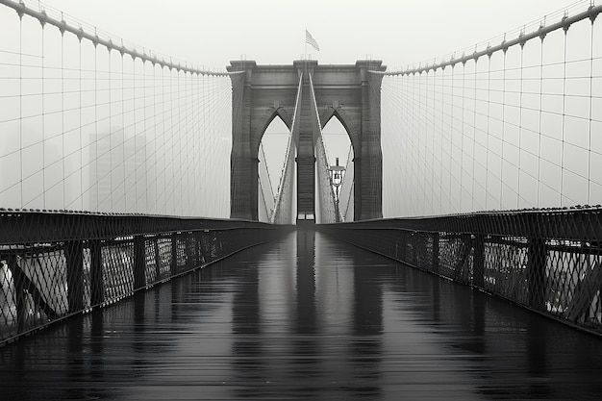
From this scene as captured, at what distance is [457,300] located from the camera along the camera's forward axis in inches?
296

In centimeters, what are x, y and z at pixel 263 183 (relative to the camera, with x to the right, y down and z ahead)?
(-287, -131, 6097)

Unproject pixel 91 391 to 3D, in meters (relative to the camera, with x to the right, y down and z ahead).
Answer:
(-0.91, 0.83, 3.50)

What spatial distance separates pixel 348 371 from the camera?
4.00m

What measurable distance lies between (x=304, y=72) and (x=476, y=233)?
4795 cm

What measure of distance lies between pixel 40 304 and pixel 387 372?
8.71ft

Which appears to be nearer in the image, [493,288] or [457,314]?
[457,314]

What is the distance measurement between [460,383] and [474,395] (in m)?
0.27

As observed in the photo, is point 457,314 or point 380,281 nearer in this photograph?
point 457,314

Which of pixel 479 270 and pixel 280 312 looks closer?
pixel 280 312

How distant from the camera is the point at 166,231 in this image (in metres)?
10.0

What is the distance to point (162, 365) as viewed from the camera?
13.5ft

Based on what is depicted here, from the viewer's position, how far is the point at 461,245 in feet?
31.0

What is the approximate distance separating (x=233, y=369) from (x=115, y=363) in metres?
0.65

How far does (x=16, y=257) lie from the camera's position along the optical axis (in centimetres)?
493

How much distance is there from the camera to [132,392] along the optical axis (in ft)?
11.4

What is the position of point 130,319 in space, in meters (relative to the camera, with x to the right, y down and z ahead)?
(-1.28, 0.90, 6.05)

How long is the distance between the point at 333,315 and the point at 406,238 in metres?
7.80

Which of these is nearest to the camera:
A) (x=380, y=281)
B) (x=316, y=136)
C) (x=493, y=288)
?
(x=493, y=288)

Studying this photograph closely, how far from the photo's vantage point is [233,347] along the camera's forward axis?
4746 mm

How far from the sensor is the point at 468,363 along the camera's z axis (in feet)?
13.7

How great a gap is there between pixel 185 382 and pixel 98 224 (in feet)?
10.8

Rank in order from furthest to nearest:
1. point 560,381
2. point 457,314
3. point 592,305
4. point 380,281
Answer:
1. point 380,281
2. point 457,314
3. point 592,305
4. point 560,381
